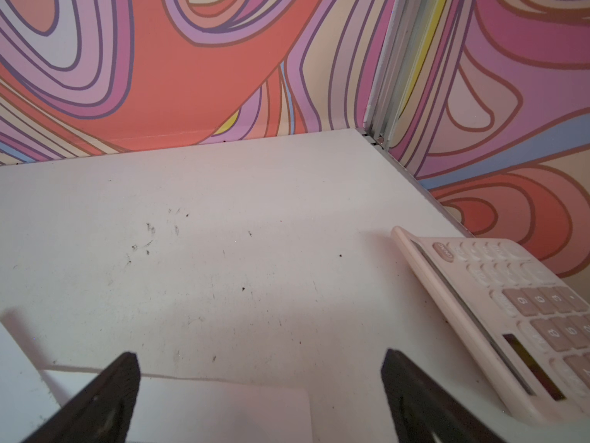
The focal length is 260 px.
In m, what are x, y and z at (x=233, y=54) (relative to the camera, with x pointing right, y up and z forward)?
(-0.085, 0.212, 0.341)

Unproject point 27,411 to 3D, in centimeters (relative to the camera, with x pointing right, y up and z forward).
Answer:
(-15.7, -10.5, 13.3)

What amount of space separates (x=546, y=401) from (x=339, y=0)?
15.98 inches

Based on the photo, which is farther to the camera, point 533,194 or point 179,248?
point 533,194

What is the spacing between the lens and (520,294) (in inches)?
7.97

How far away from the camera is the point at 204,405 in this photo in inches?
5.90

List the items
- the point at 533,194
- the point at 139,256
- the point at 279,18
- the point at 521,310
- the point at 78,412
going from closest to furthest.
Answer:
the point at 78,412 < the point at 521,310 < the point at 139,256 < the point at 533,194 < the point at 279,18

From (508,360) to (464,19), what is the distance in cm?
33.0

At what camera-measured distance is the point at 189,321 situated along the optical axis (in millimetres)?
184

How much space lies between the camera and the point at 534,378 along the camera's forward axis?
154 millimetres

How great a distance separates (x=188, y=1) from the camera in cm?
29.4

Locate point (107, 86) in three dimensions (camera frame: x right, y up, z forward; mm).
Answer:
(-251, 170, 313)

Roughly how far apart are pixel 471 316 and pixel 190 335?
0.179m

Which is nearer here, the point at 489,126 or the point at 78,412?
the point at 78,412

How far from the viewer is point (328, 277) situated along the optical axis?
0.736 feet

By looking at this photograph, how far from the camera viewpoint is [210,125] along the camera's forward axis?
1.269ft

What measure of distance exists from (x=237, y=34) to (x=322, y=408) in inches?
15.12

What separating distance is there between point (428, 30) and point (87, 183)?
0.469 metres

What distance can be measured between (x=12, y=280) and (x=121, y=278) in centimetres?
9.3

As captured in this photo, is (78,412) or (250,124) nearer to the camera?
(78,412)

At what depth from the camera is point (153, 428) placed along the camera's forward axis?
0.455 feet

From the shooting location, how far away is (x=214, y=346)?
174 mm

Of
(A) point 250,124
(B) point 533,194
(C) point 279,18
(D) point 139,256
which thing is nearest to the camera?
(D) point 139,256
